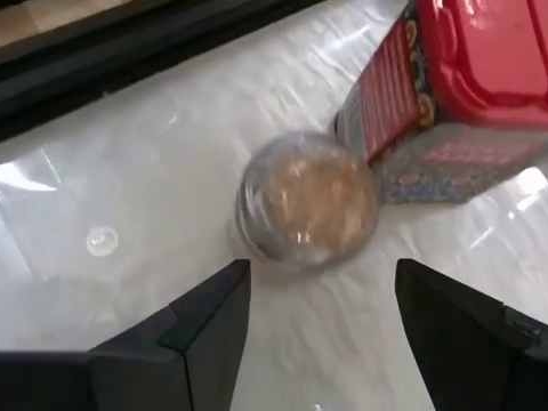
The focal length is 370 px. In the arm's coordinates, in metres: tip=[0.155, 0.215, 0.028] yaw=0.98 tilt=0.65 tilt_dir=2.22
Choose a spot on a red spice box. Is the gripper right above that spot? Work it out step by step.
Red spice box: at (493, 93)
Where the gripper would land: (291, 282)
Error right in the image ≈ 0.027 m
Error up in the image ≈ 0.037 m
Image right, in the arm's axes = (cos(yaw), sin(yaw)) = (cos(0.98), sin(0.98)) = (0.557, 0.830)
Image up, in the arm's axes = (-sin(yaw), cos(yaw)) = (-0.830, 0.557)
Move = error right × image right + error up × image up = 0.027 × (0.557, 0.830) + 0.037 × (-0.830, 0.557) = (-0.016, 0.043) m
Target = tip + move = (0.155, 0.215) + (-0.016, 0.043) = (0.139, 0.258) m
Distance to move = √((-0.016)² + 0.043²) = 0.046 m
Lined up (within 0.02 m)? 0.046 ≥ 0.02, so no
